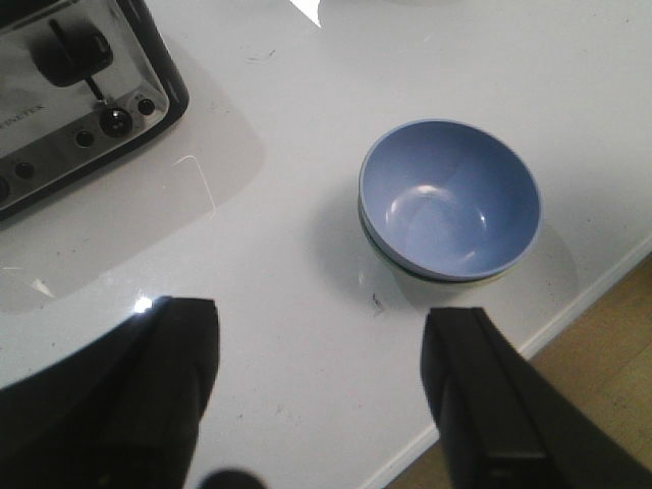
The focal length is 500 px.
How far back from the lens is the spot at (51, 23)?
Roughly 14.3in.
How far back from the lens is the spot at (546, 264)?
Roughly 16.0in.
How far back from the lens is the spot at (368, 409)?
Roughly 14.1in.
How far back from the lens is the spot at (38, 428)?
Roughly 2.6in.
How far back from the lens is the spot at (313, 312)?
Roughly 15.6in.
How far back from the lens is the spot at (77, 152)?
Roughly 17.5in.
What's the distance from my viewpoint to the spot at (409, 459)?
Roughly 13.4in.
